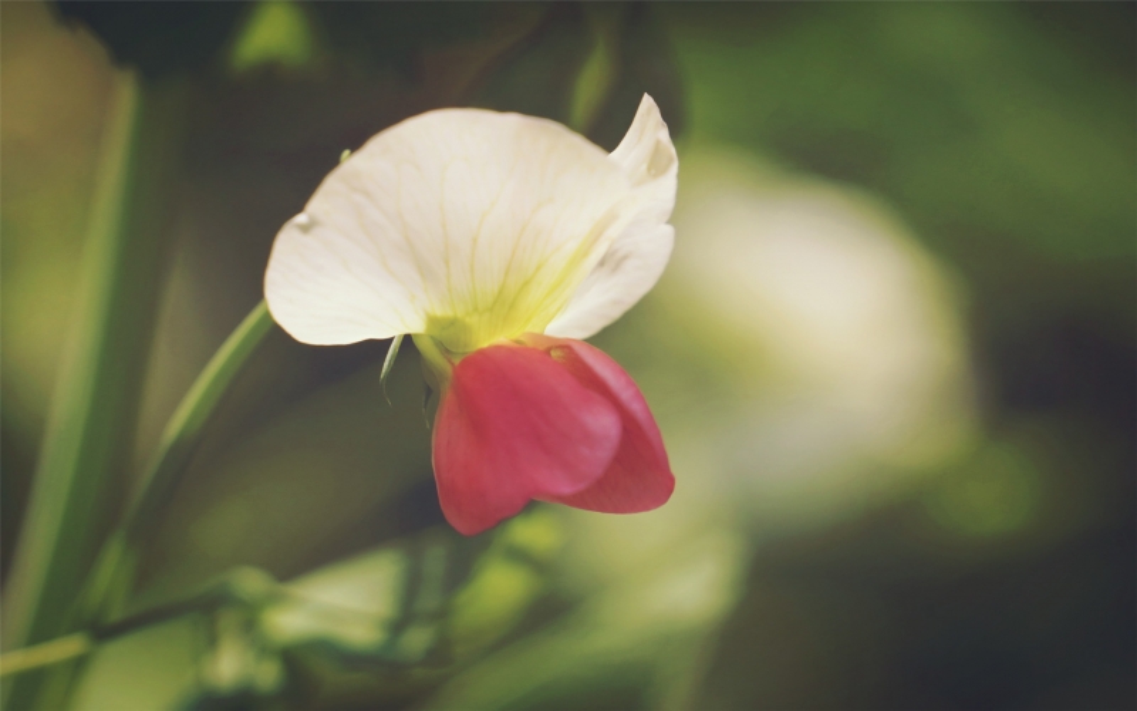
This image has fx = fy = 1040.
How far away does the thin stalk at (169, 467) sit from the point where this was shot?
0.089m.
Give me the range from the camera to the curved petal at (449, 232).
0.069m.
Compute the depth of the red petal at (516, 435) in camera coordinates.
0.072m.
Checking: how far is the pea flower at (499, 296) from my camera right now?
0.077m.
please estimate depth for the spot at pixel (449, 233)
0.069m.
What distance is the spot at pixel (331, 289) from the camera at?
0.069m.
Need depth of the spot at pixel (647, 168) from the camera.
0.072m.
